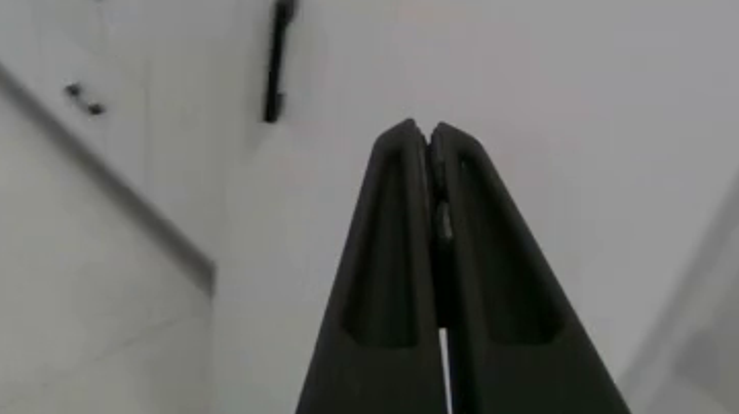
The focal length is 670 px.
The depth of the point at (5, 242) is 1137 millimeters.
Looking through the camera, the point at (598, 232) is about 506 millimeters away.
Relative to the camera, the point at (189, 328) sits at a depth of 1048 millimeters.
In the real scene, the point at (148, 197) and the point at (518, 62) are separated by 928 millimeters, point to point.
